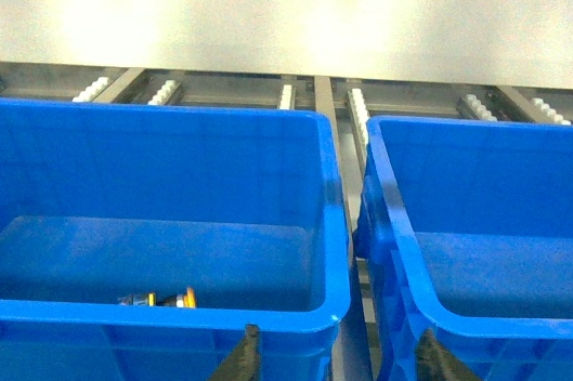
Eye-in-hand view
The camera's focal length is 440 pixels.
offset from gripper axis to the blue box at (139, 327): Left: 0.10 m, down: 0.09 m.
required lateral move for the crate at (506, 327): Right.
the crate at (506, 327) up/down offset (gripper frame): Down: 0.09 m.
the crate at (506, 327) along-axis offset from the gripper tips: 0.12 m.
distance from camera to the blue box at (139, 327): 0.25 m.
